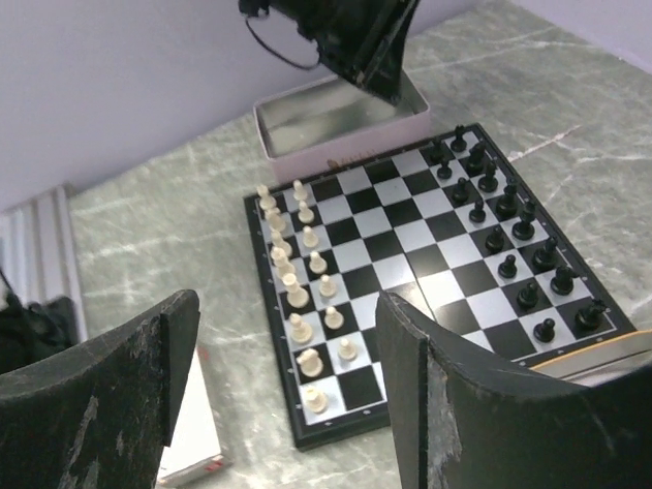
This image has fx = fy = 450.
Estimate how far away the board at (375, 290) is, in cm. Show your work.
Actual size: about 28.1 cm
Edge pixels: (270, 325), (561, 231)
Apparent size = sqrt((561 - 270)^2 + (325 - 231)^2) = 306 px
Distance = focal length * actual size / apparent size = 450 * 28.1 / 306 = 41.3 cm
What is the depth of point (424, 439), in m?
0.092
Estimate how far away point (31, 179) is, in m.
0.598
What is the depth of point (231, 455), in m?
0.370
